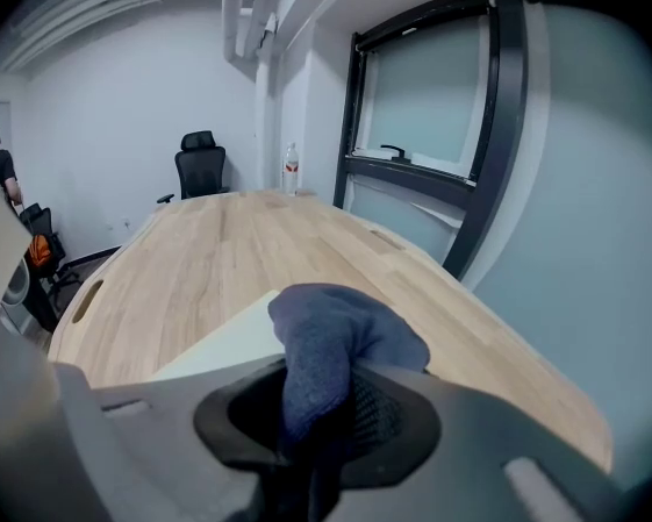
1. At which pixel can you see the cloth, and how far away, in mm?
[337, 337], 88 mm
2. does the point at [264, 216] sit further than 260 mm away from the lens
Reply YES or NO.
YES
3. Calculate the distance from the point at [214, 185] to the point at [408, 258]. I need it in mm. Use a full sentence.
The point at [214, 185] and the point at [408, 258] are 1903 mm apart.
